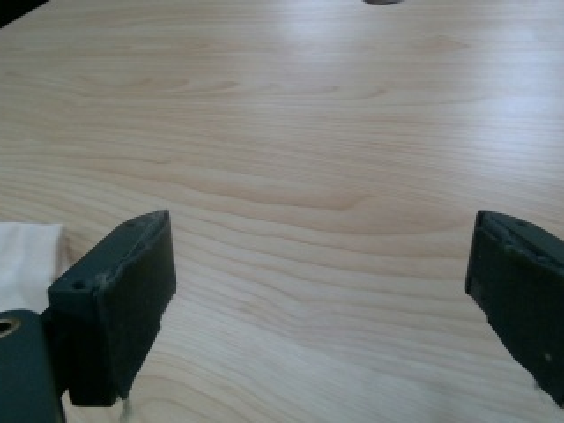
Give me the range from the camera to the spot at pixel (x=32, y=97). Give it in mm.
376 millimeters

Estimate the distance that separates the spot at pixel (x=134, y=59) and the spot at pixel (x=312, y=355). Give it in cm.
35.0 centimeters

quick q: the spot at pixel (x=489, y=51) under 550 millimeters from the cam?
yes

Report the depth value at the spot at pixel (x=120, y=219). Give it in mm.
228 millimeters

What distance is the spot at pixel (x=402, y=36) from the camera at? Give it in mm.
303 millimeters

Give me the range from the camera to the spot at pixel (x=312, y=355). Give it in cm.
15.1 centimeters

